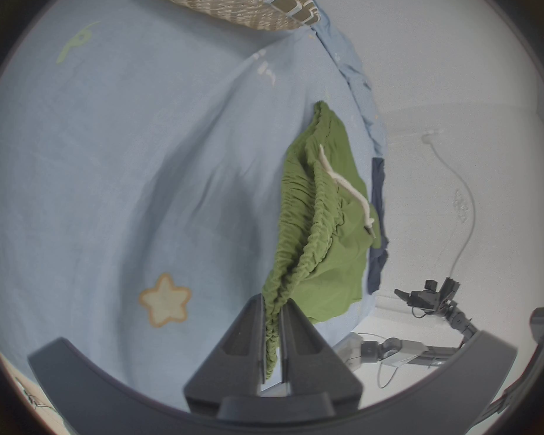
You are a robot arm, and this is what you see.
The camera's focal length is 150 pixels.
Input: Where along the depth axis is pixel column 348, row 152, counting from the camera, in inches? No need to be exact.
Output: Depth: 10 in.
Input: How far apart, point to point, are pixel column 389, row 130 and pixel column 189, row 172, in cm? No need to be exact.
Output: They're about 182 cm apart.
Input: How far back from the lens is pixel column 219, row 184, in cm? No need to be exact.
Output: About 11 cm.
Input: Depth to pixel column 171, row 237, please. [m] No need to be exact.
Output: 0.08 m, roughly.
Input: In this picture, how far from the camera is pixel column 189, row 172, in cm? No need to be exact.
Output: Its depth is about 9 cm.
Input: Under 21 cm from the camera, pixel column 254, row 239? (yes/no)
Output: Yes
